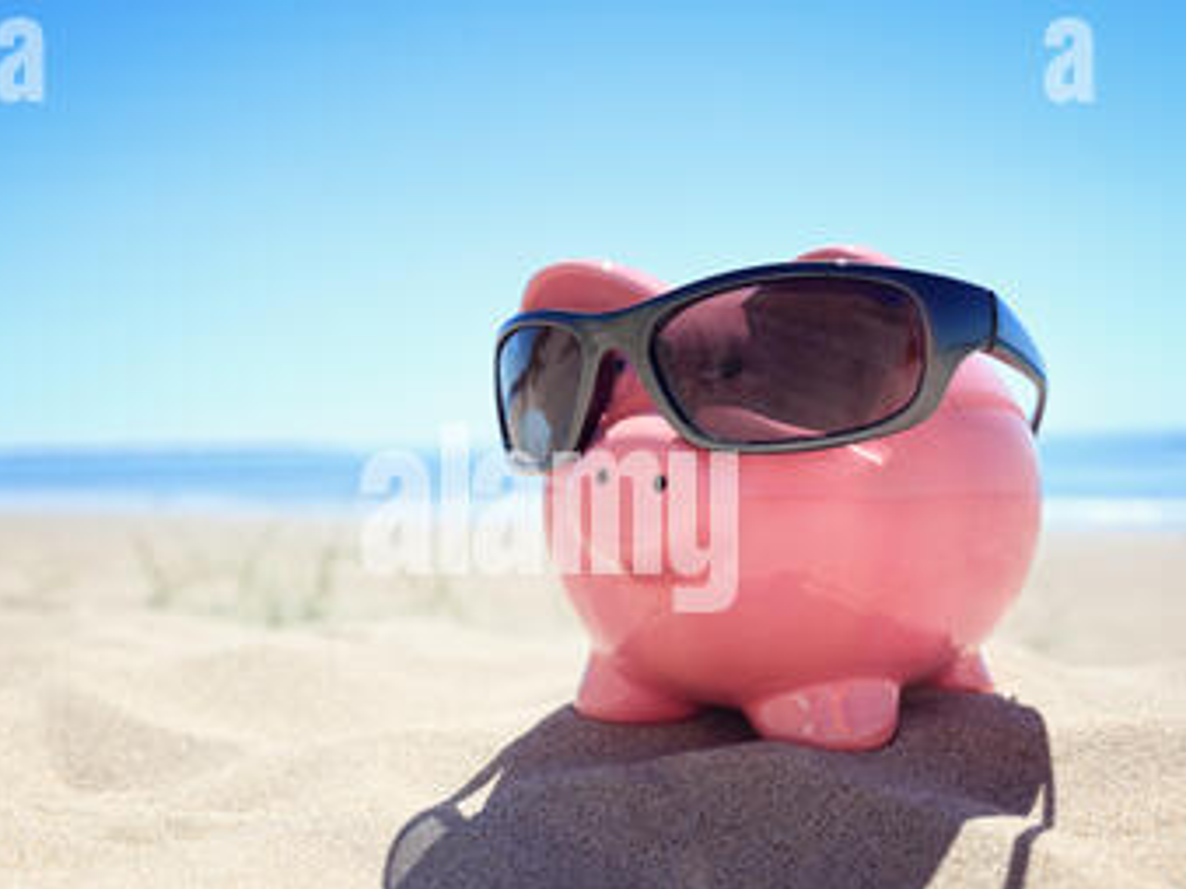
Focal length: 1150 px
Estimate the actual length of the sunglasses lens @ (792,358).
(A) 7 cm
(B) 11 cm
A
What's the z-distance of the sunglasses @ (760,362) from the camera?
(A) 30 cm
(B) 51 cm
A
Can you estimate how long the piggy bank leg @ (830,715) is?
(A) 23 cm
(B) 4 cm
(C) 13 cm
(D) 7 cm
B
Quick one: depth of the sunglasses frame?
(A) 17 cm
(B) 9 cm
(C) 58 cm
(D) 31 cm
D
In three-dimensional space, how far apart are the piggy bank leg @ (830,715) and the sunglasses lens @ (792,358)?
(A) 5 cm
(B) 10 cm
B
